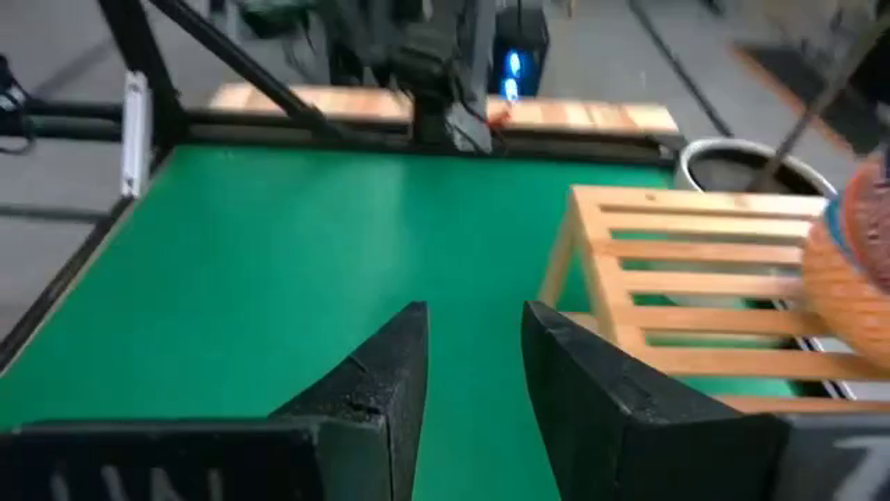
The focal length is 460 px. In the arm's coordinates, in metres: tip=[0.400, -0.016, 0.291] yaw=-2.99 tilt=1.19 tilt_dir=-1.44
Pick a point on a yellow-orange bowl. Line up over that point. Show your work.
Yellow-orange bowl: pixel (851, 304)
Spot straight below the gripper: below the picture
Offset right in the picture ≈ 0.183 m
Offset up in the picture ≈ 0.071 m
Picture right, in the arm's axes = (cos(yaw), sin(yaw)) = (cos(-2.99), sin(-2.99)) = (-0.989, -0.151)
Picture up, in the arm's axes = (-sin(yaw), cos(yaw)) = (0.151, -0.989)
Move = offset right × picture right + offset up × picture up = 0.183 × (-0.989, -0.151) + 0.071 × (0.151, -0.989) = (-0.170, -0.098) m
New position = tip + move = (0.400, -0.016) + (-0.170, -0.098) = (0.230, -0.114) m
Distance to move = √((-0.170)² + (-0.098)²) = 0.196 m
Already lined up (within 0.02 m)? 0.196 ≥ 0.02, so no
